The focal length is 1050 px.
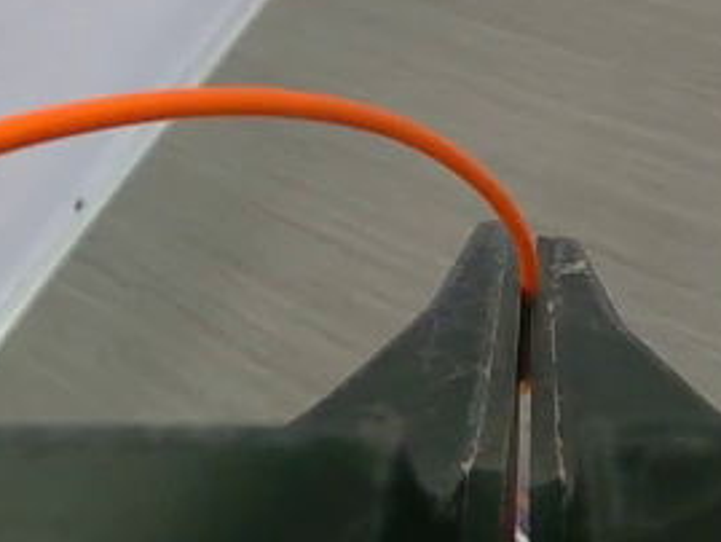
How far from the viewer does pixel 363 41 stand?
2.226 feet

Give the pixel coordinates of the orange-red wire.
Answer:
[223, 105]

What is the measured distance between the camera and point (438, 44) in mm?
652

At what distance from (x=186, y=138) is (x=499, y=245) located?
1.923 ft

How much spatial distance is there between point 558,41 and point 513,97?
0.046m

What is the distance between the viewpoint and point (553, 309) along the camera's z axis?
109 millimetres

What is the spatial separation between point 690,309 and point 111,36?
1.436 feet

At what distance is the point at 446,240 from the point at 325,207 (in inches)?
3.17

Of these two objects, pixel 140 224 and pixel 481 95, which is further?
pixel 140 224

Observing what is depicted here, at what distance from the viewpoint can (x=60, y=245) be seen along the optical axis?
2.303 ft

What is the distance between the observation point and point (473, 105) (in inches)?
24.37

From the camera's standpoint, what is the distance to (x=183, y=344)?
2.054 ft

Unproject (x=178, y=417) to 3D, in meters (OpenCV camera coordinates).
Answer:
(-0.095, 0.077, 0.606)

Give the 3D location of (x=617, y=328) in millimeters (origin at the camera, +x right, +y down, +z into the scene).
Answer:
(26, 6, 104)

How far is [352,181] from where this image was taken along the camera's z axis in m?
0.630

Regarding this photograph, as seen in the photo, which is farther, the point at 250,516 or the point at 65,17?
the point at 65,17

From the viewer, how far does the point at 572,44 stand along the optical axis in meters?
0.610

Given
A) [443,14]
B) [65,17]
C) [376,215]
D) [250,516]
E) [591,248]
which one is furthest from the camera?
[65,17]
